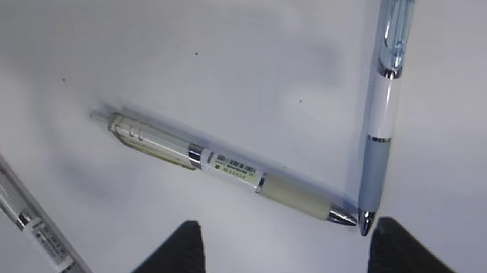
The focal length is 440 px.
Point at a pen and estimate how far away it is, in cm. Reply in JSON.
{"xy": [398, 16], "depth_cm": 19.9}
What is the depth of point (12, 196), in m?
0.250
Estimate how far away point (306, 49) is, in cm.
21.5
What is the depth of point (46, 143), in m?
0.245
